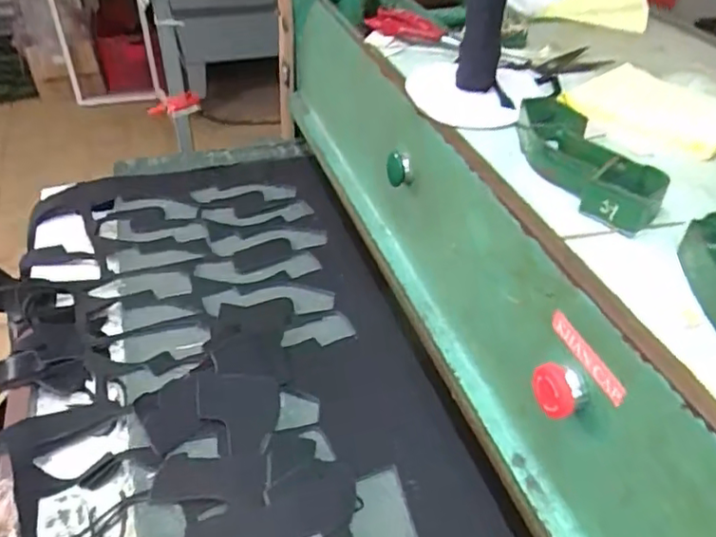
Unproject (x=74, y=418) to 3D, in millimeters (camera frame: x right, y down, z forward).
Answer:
(-322, 171, 693)

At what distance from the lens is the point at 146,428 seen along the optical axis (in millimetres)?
678

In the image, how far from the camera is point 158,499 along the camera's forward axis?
61.0cm

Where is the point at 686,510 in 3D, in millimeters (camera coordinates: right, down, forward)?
(198, 147, 369)

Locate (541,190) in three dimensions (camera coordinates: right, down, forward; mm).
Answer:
(153, -65, 508)

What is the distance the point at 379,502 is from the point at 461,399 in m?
0.13

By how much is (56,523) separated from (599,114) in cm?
68.1

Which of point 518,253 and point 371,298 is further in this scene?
point 371,298

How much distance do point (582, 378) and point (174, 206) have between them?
30.57 inches

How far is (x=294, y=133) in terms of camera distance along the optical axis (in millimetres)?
1127

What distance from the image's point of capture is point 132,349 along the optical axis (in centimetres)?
77.7

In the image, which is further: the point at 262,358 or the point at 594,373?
the point at 262,358

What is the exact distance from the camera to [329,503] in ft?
1.90

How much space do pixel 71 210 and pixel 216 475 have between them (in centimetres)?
61.9

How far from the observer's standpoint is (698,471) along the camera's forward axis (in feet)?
1.15

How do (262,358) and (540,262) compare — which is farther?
(262,358)

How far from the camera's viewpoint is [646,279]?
42.8 cm

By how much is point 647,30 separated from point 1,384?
90.5 centimetres

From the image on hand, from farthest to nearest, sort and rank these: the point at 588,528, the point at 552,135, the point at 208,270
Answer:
the point at 208,270 → the point at 552,135 → the point at 588,528

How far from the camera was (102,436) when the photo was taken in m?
0.70

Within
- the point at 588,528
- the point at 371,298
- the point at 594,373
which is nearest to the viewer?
the point at 594,373

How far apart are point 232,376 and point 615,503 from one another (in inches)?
17.09

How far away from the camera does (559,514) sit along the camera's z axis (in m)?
0.49
